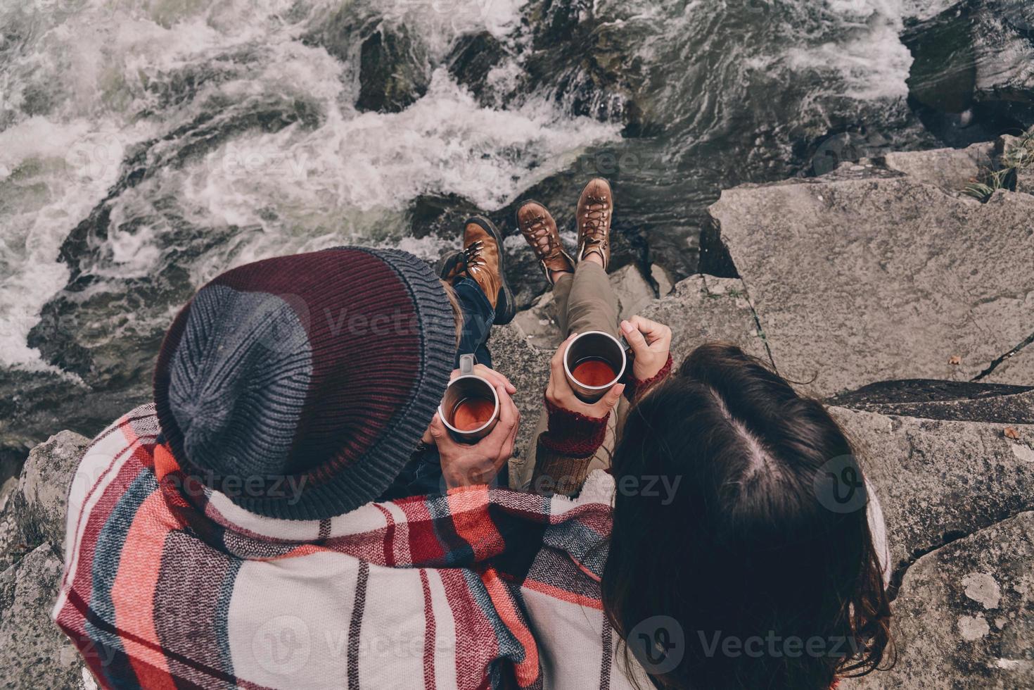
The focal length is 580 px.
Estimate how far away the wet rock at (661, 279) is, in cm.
396.3
